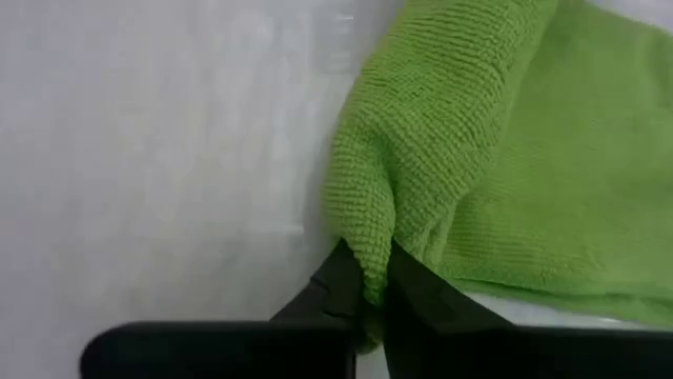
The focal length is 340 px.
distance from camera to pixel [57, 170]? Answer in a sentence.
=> The distance between the camera and pixel [57, 170] comes out to 10.7 cm.
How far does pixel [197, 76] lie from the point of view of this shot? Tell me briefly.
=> The depth of pixel [197, 76] is 12.5 cm.
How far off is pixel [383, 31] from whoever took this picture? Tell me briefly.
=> Pixel [383, 31] has a depth from the camera of 15.0 cm.
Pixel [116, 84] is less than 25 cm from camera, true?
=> Yes.
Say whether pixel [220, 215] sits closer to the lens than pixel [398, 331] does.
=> No.
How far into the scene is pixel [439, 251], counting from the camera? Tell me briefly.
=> Measured from the camera, pixel [439, 251] is 11.7 cm away.
